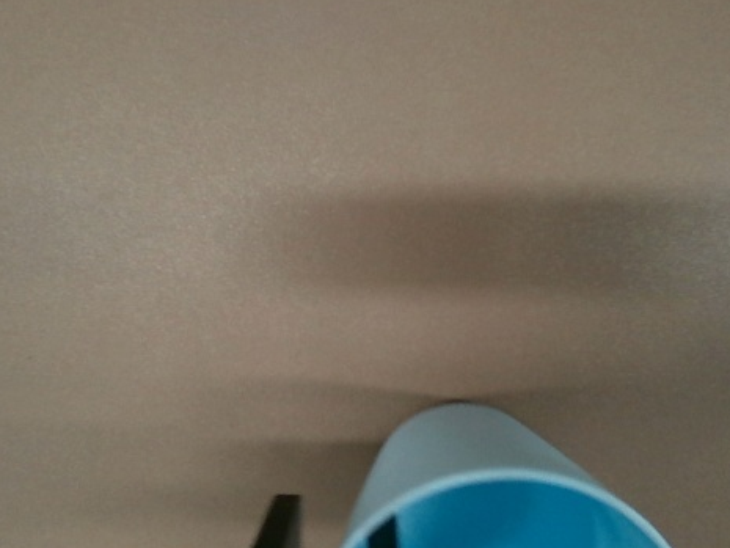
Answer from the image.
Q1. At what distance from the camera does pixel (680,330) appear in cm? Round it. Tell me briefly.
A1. About 19 cm from the camera.

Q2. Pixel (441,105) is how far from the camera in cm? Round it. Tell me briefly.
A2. Close to 19 cm.

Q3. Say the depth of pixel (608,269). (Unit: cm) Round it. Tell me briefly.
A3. Close to 19 cm.

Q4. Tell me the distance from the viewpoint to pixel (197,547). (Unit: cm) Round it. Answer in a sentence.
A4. Its depth is about 20 cm.

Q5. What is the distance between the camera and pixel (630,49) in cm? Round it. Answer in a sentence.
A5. I'd estimate 18 cm.

